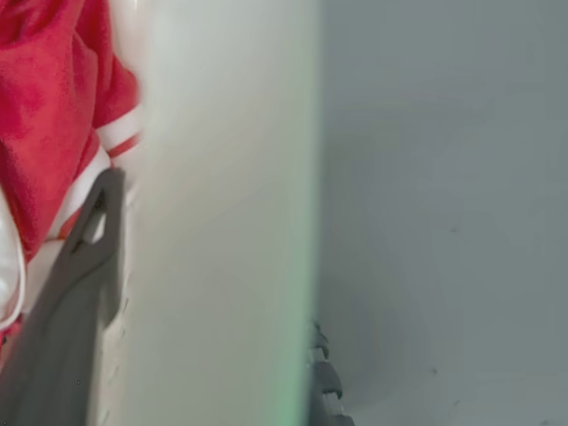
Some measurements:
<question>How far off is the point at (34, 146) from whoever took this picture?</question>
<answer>Roughly 5.8 inches.</answer>
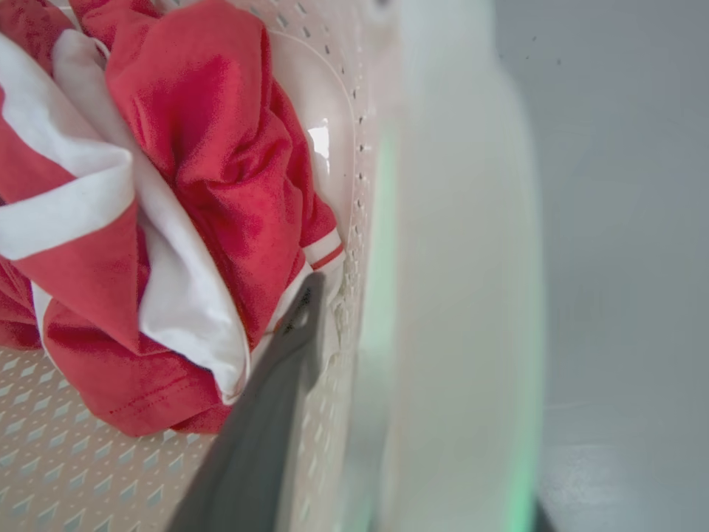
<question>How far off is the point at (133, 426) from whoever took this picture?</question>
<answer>Roughly 7.7 inches.</answer>
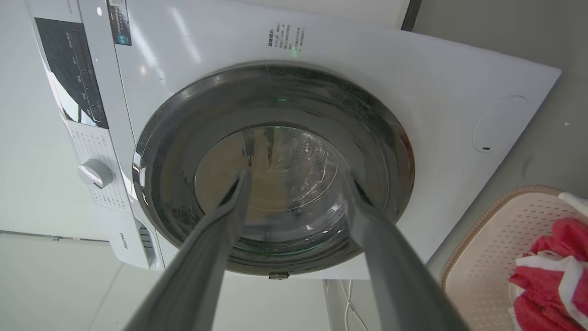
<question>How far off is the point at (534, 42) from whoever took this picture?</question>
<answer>Roughly 16.0 inches.</answer>
